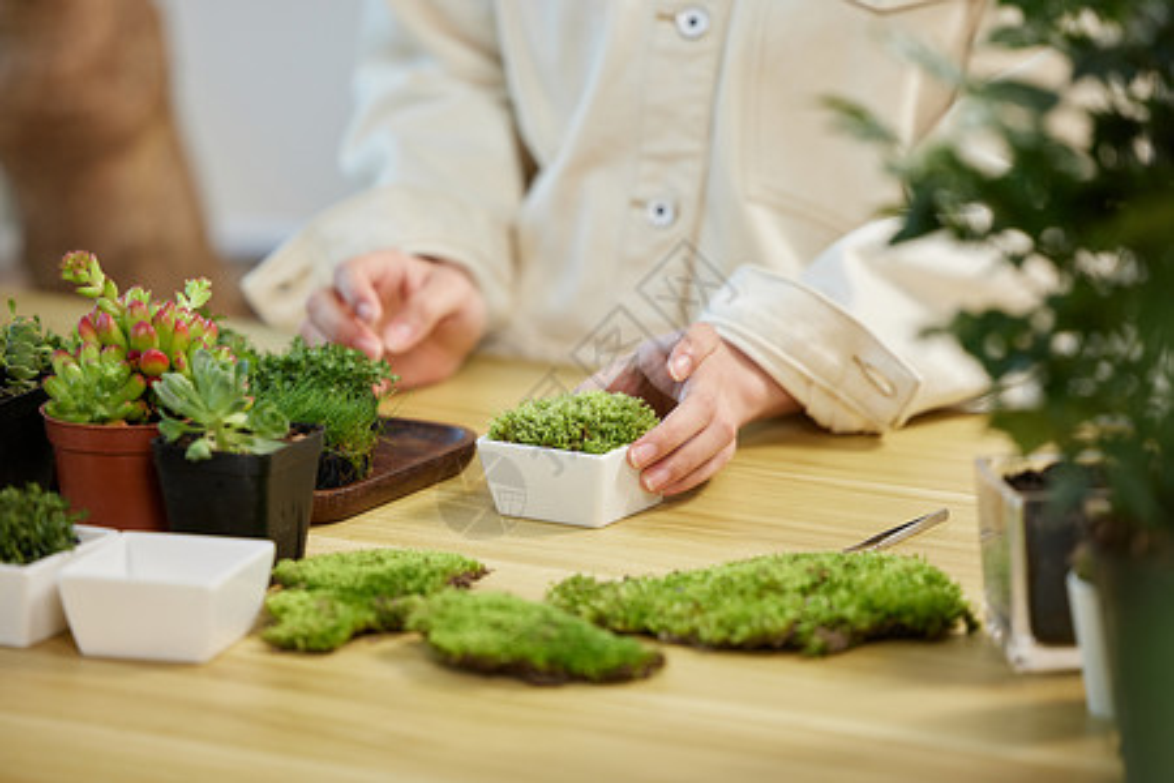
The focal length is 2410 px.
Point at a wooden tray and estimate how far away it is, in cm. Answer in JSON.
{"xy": [400, 468], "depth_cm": 112.8}
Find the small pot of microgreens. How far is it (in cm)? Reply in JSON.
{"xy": [567, 458], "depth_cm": 108.0}
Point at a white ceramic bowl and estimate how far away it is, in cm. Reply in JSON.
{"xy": [165, 596], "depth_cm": 91.4}
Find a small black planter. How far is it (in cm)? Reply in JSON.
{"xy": [243, 491], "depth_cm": 97.3}
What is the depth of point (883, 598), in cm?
93.8
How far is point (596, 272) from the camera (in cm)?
148.9
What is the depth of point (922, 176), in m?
0.79
